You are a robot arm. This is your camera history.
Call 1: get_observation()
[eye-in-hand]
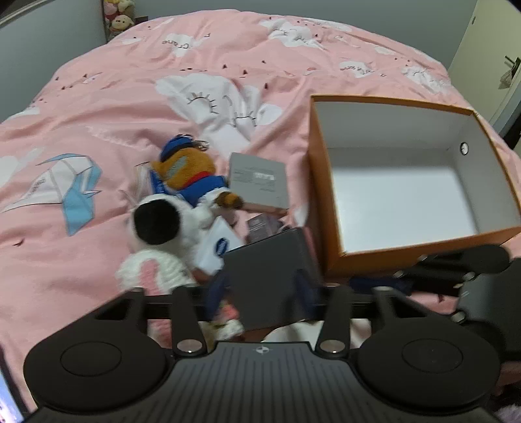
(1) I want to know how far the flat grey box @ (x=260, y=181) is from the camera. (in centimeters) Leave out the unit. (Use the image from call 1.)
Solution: 32.7
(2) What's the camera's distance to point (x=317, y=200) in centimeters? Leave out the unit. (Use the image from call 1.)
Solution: 32.6
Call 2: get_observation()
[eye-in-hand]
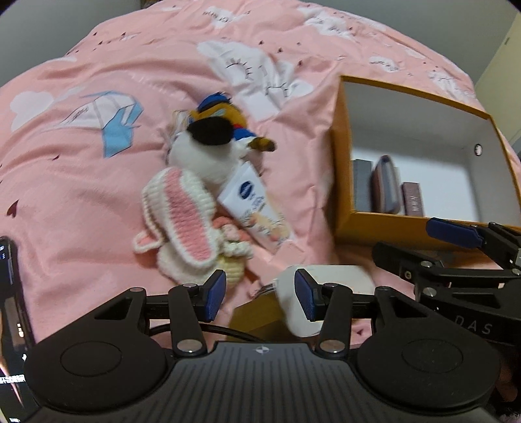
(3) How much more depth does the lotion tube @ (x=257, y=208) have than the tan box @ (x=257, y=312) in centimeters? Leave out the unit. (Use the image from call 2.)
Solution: 4.9
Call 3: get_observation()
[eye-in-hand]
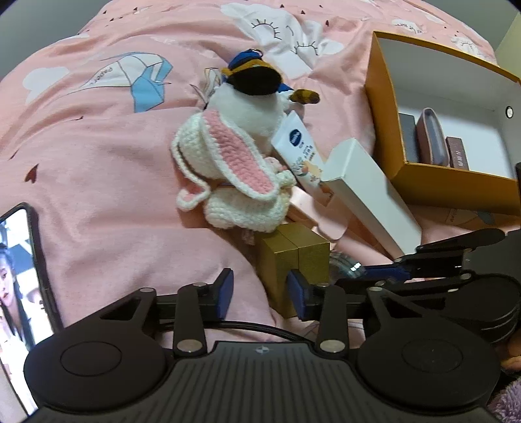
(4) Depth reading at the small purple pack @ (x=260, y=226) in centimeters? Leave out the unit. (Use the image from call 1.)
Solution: 27.1
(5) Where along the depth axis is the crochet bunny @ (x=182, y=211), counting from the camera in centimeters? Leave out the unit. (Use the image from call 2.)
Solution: 17.0
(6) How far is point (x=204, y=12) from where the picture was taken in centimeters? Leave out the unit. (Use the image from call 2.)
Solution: 50.7
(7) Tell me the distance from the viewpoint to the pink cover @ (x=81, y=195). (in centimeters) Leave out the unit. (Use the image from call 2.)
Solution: 15.8
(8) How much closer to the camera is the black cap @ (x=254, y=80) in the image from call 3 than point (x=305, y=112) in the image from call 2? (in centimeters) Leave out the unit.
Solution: 18.0
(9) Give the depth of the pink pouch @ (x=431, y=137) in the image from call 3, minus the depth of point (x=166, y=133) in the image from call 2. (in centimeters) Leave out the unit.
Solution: -6.0
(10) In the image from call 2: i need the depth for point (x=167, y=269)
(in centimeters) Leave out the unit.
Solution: 18.2
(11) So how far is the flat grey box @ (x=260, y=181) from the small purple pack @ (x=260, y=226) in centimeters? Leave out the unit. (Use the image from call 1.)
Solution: 8.0
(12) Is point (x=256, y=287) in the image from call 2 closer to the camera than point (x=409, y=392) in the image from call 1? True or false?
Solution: false
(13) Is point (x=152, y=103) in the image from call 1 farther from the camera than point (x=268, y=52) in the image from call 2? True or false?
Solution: false
